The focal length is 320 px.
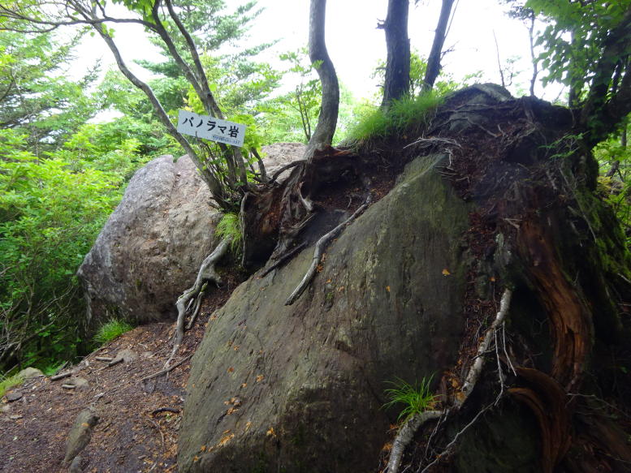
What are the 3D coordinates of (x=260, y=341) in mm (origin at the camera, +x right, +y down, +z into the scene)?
(-510, 967, 2977)

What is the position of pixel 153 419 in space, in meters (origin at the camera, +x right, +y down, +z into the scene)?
(-1.60, 1.80, 3.18)

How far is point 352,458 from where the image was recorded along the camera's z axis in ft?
6.59

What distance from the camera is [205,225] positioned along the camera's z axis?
5.51 metres

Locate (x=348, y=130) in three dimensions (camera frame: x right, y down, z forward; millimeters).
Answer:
(439, -1404, 4254)

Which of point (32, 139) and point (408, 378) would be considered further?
point (32, 139)

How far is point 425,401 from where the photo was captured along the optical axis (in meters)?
1.97

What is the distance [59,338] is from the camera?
6.63 meters

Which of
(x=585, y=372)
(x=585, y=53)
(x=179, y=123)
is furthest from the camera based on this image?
(x=179, y=123)

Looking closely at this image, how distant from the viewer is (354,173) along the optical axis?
3.90 meters

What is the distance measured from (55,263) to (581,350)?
8831mm

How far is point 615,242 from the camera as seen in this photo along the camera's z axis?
2566 mm

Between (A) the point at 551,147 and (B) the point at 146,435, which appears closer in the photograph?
(A) the point at 551,147

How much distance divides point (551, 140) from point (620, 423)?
2032 mm

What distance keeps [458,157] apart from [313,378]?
7.31 feet

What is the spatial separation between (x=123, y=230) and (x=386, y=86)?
5.29m

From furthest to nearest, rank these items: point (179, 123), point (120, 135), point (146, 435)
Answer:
point (120, 135) → point (179, 123) → point (146, 435)

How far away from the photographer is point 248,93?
14305 mm

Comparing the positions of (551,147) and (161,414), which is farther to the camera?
(161,414)

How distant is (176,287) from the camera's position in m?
5.40

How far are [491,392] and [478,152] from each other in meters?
1.95

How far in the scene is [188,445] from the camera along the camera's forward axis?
8.49 ft

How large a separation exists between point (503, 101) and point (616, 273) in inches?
68.6
